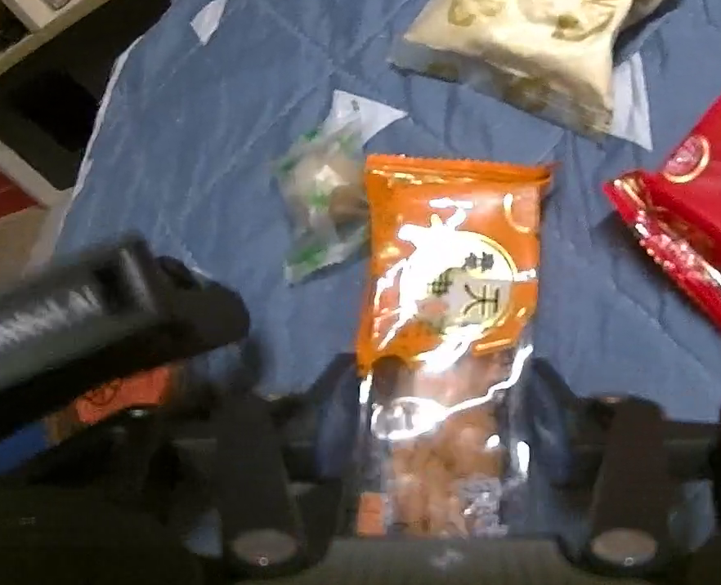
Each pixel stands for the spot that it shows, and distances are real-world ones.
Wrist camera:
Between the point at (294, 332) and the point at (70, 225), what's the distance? 18.1 centimetres
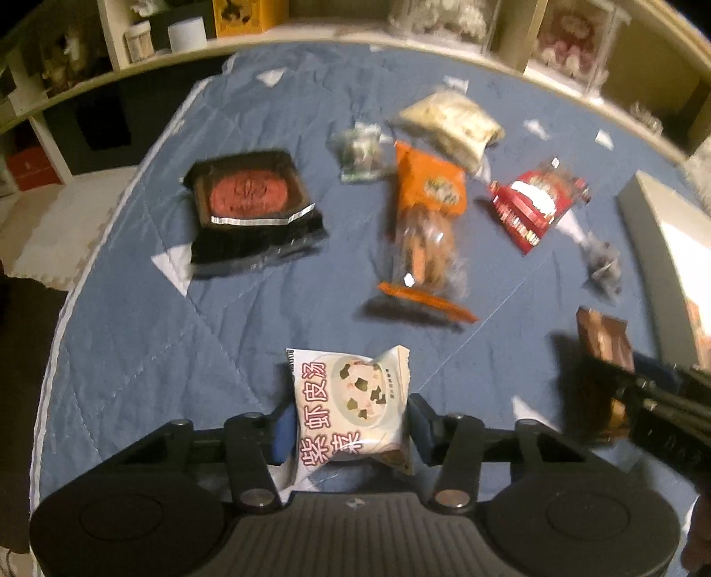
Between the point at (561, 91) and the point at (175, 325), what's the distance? 61.7 centimetres
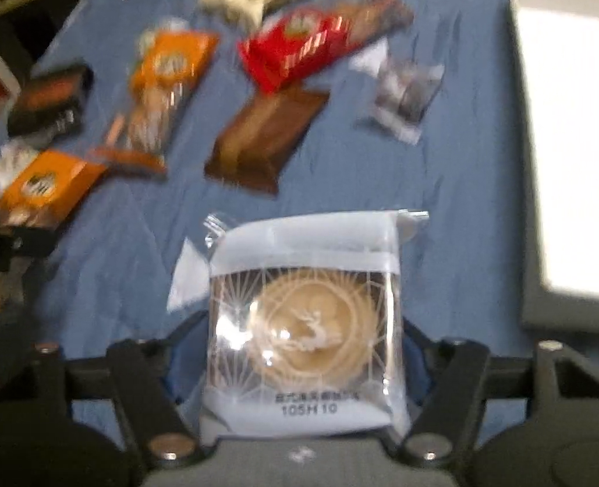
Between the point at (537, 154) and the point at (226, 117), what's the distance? 20.7 centimetres
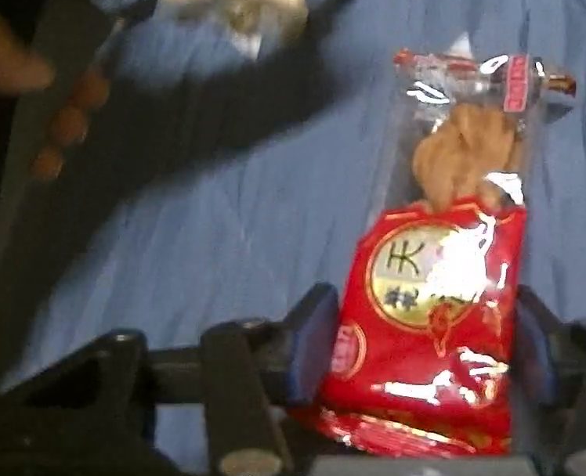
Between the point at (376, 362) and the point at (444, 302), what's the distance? 2.0 centimetres
